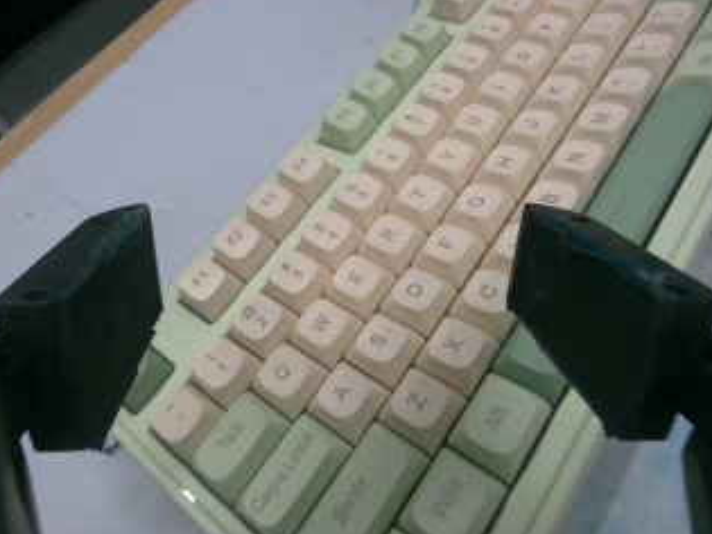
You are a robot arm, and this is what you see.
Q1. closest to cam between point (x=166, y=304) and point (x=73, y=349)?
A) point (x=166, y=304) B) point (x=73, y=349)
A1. B)

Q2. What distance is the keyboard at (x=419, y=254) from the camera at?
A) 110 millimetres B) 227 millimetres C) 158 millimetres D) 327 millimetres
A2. C)

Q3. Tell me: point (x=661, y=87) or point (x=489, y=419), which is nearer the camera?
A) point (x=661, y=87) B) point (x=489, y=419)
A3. B)

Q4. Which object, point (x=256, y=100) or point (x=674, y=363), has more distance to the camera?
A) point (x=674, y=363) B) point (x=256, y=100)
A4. B)

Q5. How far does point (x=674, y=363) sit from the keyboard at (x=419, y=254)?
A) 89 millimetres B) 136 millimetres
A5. A)

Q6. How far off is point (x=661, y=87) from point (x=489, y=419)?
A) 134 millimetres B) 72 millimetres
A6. A)

